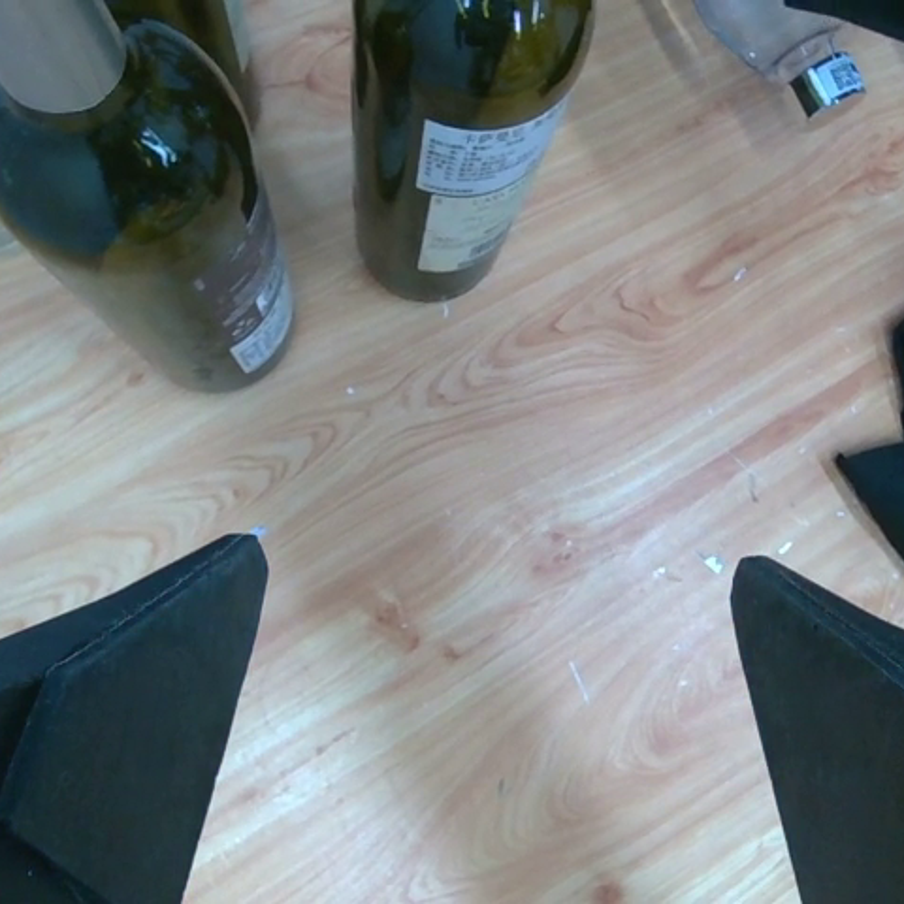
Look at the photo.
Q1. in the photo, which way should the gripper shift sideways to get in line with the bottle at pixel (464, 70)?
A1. Left

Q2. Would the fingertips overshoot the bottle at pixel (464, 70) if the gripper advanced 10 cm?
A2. No

